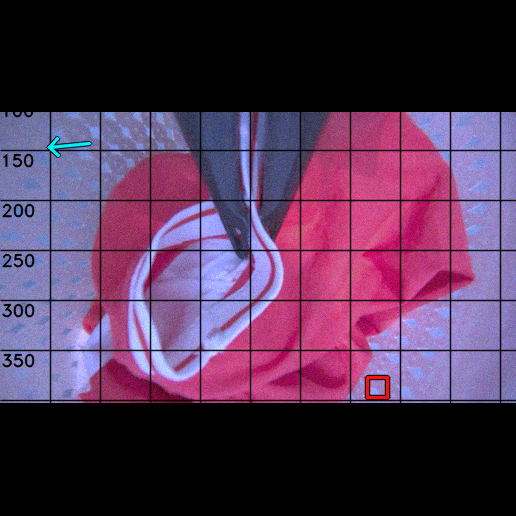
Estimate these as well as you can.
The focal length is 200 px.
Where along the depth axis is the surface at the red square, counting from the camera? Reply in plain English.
Estimated at 11.3 centimeters.
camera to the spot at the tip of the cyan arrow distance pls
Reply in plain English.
8.9 centimeters.
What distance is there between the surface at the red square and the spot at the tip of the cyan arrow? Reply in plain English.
They're about 21.9 centimeters apart.
